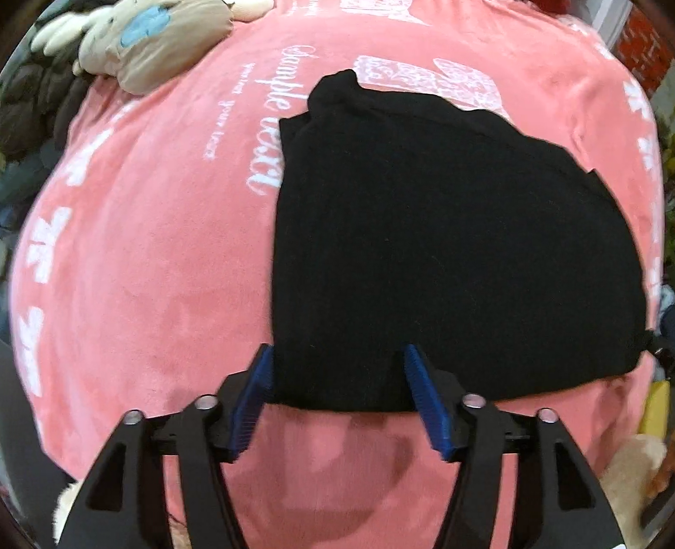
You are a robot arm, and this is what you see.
* **range to pixel (146,234):** 16 cm
* **estimated depth of pixel (224,360):** 13 cm
* **3D distance between pixel (224,360) and pixel (522,385):** 17 cm
* **line length pixel (536,120) to pixel (146,234):** 44 cm
* **pixel (213,344) camera distance:** 13 cm
* **depth reading for pixel (352,330):** 13 cm
* **pixel (213,344) / pixel (352,330) distance:** 8 cm
